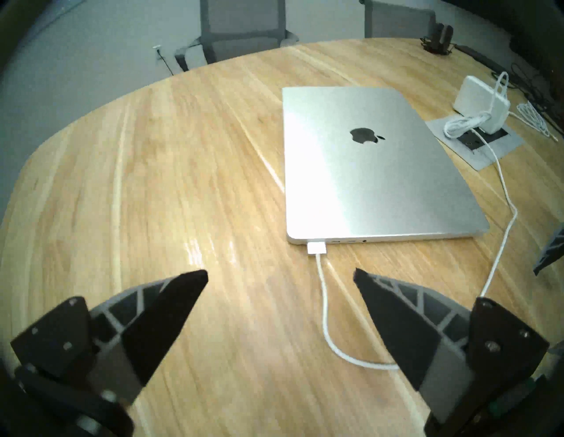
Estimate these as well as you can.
Question: How distant is the white power brick seen at (x=480, y=101) from point (x=220, y=116)?
Answer: 17.9in

Question: Is it more than 50in from the camera to point (x=377, y=60)?
Answer: no

Question: Is it point (x=401, y=181) or point (x=220, y=116) that's closer to the camera?
Answer: point (x=401, y=181)

